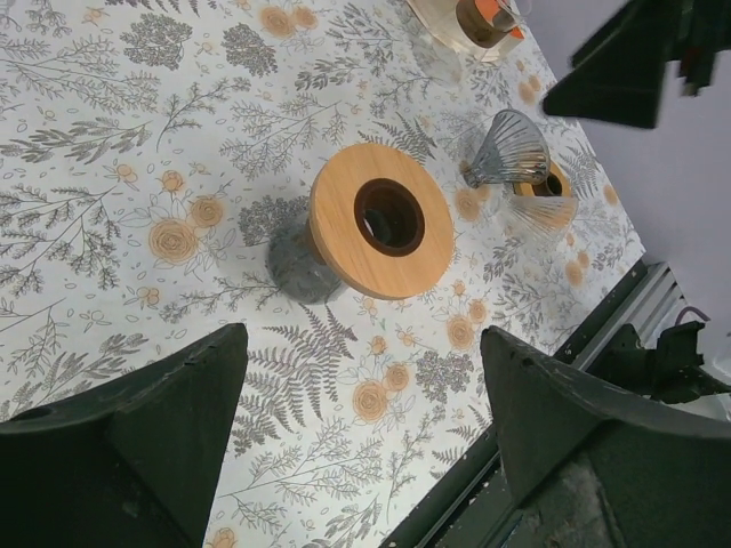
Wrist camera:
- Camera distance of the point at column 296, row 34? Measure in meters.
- The depth is 0.509 meters.
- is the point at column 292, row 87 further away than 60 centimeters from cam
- No.
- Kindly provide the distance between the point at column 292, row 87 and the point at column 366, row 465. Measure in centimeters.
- Approximately 40.3 centimeters.
